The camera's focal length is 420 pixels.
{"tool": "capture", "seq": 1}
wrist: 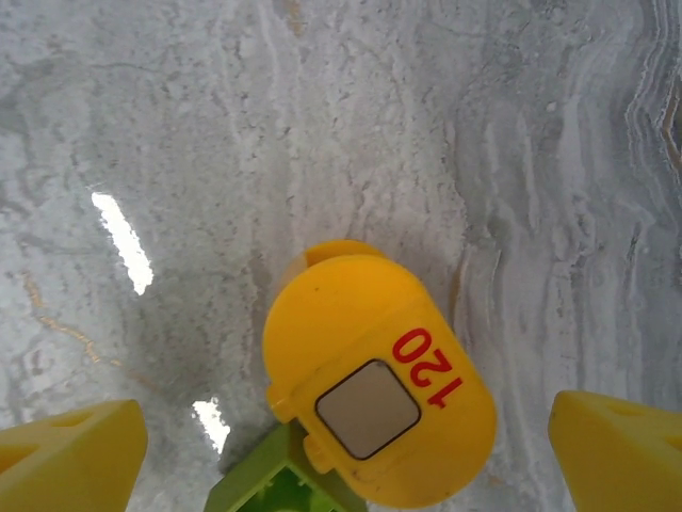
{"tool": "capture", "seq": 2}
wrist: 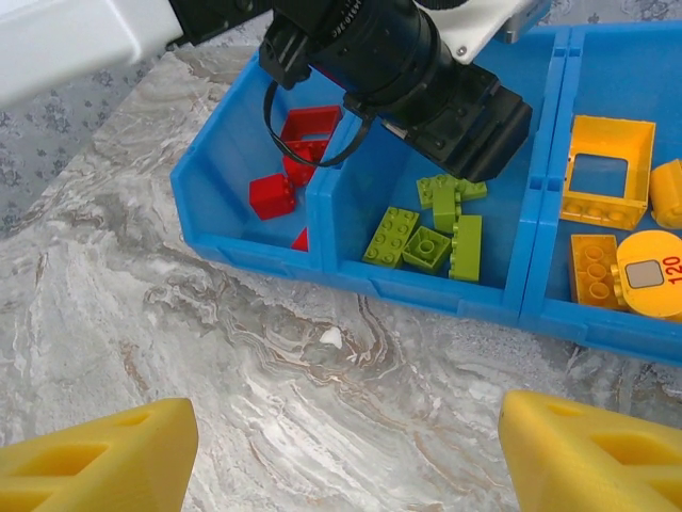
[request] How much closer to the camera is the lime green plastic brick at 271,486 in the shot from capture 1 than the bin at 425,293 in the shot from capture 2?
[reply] 8.3 in.
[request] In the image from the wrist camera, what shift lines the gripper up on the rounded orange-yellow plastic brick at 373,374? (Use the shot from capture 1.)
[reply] 0.2 in right, then 0.4 in up.
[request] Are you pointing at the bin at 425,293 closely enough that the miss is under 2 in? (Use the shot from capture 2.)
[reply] Nope.
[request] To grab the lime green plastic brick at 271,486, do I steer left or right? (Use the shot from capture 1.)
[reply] Left.
